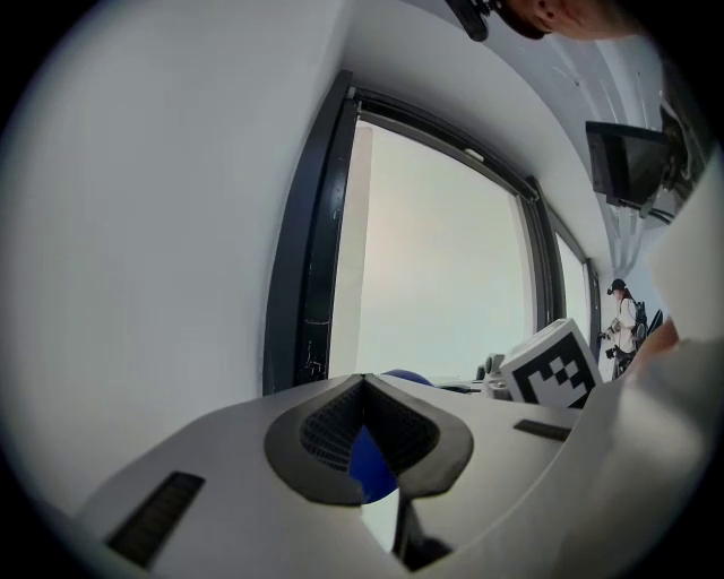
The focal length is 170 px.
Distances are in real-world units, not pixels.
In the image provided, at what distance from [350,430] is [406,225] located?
398mm

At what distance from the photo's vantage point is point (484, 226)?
1.551 ft

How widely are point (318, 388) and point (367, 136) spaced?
583 millimetres

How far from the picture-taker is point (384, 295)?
344mm

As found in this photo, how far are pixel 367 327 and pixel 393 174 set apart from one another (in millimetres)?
390

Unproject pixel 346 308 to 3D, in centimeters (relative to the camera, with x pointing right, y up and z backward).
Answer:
(-2.6, -3.4, -31.7)

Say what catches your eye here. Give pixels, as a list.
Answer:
- person (622, 323)

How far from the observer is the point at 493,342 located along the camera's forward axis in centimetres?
42.1

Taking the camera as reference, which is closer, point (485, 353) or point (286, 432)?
point (286, 432)

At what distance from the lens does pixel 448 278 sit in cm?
39.7

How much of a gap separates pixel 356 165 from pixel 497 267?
51.5cm

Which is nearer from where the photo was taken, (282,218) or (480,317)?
(282,218)

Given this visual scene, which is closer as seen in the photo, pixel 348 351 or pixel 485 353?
pixel 348 351

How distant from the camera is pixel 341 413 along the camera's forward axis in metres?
0.079

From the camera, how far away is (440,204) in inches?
16.81

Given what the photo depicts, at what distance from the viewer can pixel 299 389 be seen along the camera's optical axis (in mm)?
81

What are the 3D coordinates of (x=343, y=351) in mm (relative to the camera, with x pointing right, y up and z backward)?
(-32, -112, -304)

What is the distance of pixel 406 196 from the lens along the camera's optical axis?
397mm
